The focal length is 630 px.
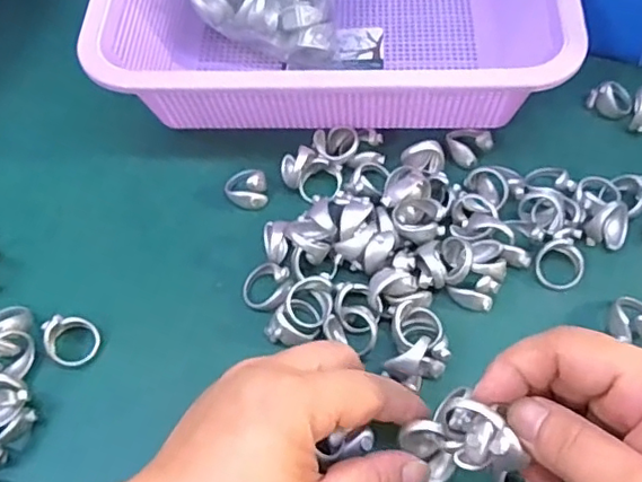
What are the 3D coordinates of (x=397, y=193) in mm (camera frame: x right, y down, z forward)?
(40, -25, 328)

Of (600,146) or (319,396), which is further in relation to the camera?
(600,146)

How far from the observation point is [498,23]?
0.406 metres

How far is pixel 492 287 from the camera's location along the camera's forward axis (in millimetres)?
314

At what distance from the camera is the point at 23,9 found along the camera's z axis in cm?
46.6

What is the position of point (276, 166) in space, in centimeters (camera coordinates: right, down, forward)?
(-2.6, -4.4, 37.5)

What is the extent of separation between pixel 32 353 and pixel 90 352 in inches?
1.12

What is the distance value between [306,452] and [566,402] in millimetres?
99

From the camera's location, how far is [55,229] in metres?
0.364

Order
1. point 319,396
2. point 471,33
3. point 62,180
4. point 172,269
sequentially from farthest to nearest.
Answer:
point 471,33
point 62,180
point 172,269
point 319,396

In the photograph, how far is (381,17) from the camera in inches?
17.06

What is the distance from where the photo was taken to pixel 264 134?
38.8 cm

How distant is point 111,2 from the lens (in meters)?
0.357

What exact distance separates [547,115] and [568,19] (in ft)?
0.249

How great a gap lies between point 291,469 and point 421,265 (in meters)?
0.130

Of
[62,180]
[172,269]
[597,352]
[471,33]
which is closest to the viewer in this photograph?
[597,352]

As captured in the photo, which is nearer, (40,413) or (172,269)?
(40,413)

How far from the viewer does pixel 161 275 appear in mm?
348

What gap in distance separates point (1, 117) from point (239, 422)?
29.2cm

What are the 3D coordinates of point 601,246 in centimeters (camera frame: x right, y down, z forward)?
(15.3, 0.3, 33.7)

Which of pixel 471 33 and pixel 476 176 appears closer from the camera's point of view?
pixel 476 176

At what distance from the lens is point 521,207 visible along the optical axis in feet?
1.136

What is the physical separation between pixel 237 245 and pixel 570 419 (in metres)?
0.200
